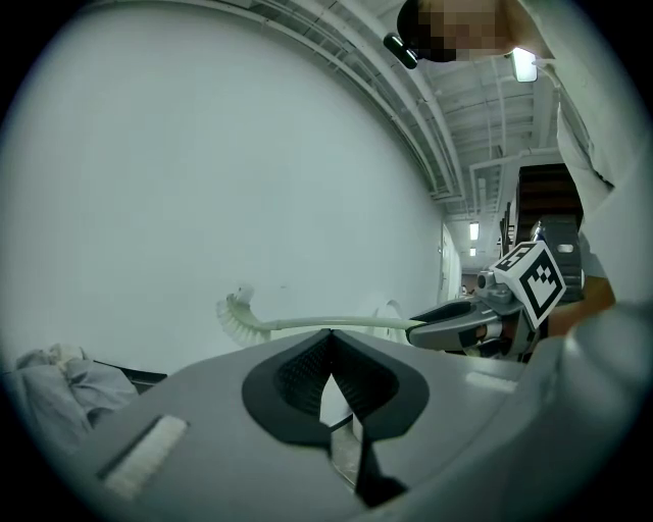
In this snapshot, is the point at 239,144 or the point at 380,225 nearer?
the point at 239,144

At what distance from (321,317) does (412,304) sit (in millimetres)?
1176

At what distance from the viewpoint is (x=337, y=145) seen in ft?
2.351

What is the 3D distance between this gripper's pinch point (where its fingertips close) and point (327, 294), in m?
0.582

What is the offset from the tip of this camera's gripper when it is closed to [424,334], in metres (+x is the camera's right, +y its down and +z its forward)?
(0.096, 0.029, 0.030)

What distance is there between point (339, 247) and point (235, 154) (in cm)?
56.8

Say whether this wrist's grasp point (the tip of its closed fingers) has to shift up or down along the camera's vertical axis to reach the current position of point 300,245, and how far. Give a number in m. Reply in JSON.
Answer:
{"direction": "up", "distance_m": 0.106}

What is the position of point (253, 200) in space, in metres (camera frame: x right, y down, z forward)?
(-0.254, -0.198, 0.474)

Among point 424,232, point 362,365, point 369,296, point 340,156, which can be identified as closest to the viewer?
point 362,365

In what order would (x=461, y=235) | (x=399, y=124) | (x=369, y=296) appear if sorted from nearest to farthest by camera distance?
1. (x=369, y=296)
2. (x=399, y=124)
3. (x=461, y=235)

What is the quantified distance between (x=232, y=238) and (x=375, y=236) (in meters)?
0.785

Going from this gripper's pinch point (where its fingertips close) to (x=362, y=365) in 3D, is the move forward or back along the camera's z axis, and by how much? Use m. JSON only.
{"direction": "back", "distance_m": 0.040}

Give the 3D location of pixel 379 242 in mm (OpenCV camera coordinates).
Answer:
(325, -107, 961)

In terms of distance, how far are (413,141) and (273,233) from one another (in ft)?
5.301

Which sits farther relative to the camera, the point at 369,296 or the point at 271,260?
the point at 369,296

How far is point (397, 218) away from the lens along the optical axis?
115.1cm

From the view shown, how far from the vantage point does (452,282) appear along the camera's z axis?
129.13 inches

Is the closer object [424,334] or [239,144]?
[424,334]

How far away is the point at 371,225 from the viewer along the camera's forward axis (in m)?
0.908

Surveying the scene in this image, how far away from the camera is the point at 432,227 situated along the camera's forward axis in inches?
76.49

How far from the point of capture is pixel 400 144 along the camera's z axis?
4.246ft

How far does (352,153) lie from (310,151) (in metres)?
0.314

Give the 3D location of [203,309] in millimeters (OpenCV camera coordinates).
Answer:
(-375, 153, 376)

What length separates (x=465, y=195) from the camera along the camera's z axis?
1771 millimetres

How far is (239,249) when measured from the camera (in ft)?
1.476

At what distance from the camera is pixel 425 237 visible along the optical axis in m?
1.707

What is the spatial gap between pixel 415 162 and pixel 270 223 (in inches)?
78.65
